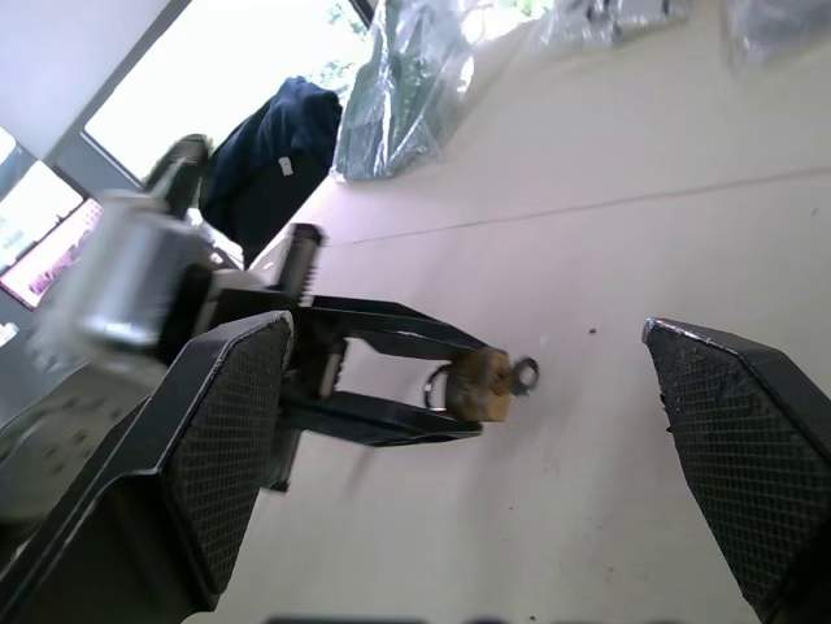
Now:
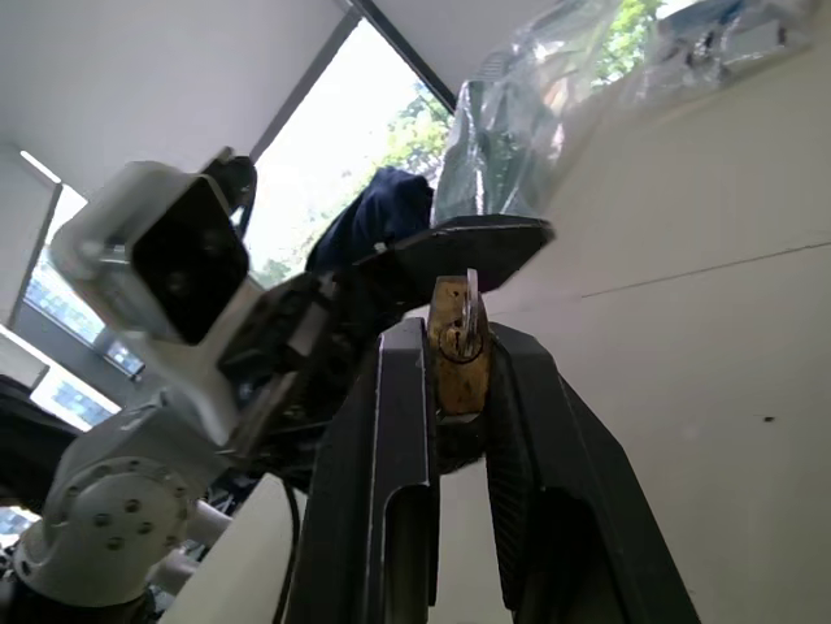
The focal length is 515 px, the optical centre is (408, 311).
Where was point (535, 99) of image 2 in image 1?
[450, 27]
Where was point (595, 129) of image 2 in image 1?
[502, 67]
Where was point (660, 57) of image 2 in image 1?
[565, 6]
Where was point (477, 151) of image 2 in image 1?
[388, 73]
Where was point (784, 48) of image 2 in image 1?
[666, 18]
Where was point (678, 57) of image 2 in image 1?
[580, 9]
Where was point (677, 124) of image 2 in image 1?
[571, 74]
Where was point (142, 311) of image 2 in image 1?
moved
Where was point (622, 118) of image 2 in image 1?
[527, 61]
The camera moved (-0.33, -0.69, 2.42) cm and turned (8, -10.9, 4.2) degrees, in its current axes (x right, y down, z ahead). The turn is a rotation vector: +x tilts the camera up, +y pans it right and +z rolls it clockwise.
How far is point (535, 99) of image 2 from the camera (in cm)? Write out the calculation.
In image 1: (450, 27)
Lens distortion: small
With the camera's turn undone = (450, 27) rotated by (-8, 10.9, -4.2) degrees = (527, 102)
Shift in x = 527 - 535 = -8 px, too small to triangulate
Estimated depth ≈ 51.4 cm
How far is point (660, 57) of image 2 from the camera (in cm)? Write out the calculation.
In image 1: (565, 6)
Lens distortion: small
With the camera's turn undone = (565, 6) rotated by (-8, 10.9, -4.2) degrees = (643, 65)
Shift in x = 643 - 660 = -17 px
Pixels from centre = 643 - 408 = 235 px
Depth = (focal length · move right - pixels from centre · move ahead) / shift = (515 · (-0.33) - 235 · 2.42) / (-17) = (-169.95 - 568.7) / (-17) = -738.65 / (-17) = 43.4 cm
